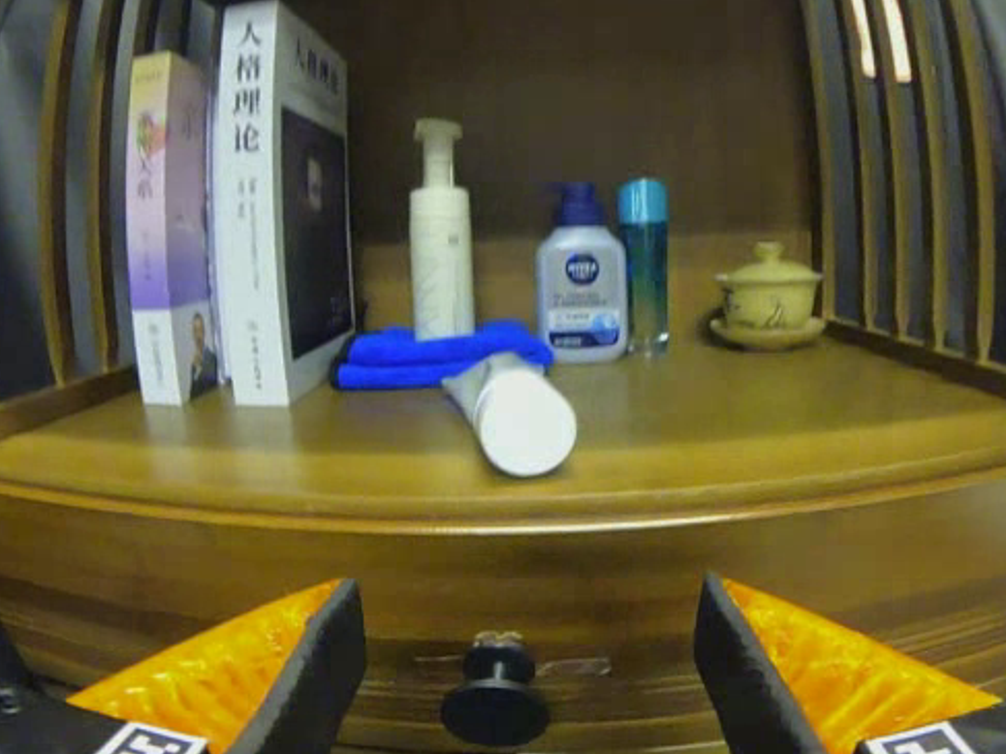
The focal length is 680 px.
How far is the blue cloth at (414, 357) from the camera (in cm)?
42.7
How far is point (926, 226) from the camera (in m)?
0.385
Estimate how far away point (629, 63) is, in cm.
56.4
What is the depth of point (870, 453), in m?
0.252
